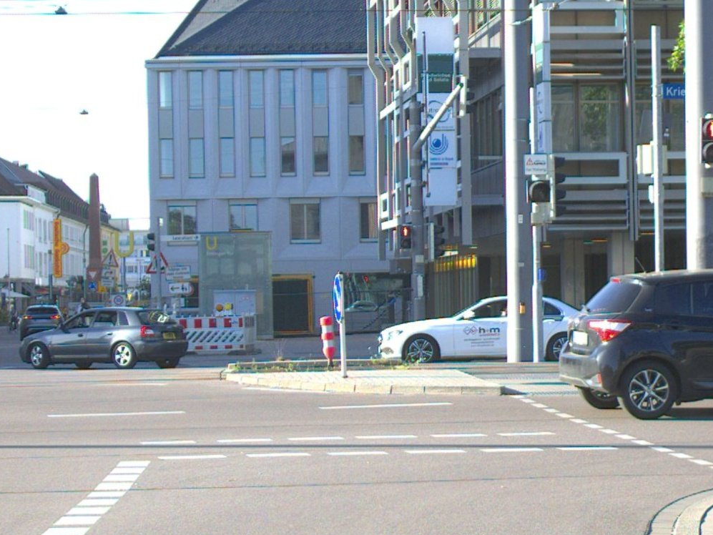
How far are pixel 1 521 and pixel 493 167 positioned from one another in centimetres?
5207

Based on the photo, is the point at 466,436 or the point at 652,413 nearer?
the point at 466,436

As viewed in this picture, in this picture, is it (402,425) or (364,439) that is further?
(402,425)

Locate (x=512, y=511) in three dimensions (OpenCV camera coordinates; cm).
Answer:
(100, 155, 1571)

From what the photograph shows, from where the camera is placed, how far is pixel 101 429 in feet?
79.0

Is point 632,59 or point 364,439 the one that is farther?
point 632,59

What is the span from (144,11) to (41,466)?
1843cm

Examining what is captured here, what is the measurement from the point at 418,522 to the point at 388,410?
11.5m

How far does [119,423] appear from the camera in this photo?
81.8 ft

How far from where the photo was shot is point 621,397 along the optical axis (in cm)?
2468

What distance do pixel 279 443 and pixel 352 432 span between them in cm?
156

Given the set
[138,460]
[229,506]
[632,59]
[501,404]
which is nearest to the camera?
[229,506]

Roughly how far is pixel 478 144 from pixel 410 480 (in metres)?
49.0

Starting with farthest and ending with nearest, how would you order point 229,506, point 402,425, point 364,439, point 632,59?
point 632,59 > point 402,425 > point 364,439 > point 229,506

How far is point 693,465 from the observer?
19.6m

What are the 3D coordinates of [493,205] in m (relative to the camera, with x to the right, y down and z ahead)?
(3.76, -1.68, 66.97)

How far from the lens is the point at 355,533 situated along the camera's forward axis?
14.4 meters

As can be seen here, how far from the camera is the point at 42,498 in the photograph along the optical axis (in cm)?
1708

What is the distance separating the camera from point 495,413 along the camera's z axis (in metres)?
25.7

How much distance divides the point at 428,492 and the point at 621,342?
306 inches

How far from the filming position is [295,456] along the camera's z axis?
20.4m

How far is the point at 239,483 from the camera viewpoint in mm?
18285

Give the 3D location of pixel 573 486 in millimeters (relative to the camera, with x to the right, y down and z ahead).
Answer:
(1582, 1590, 17820)
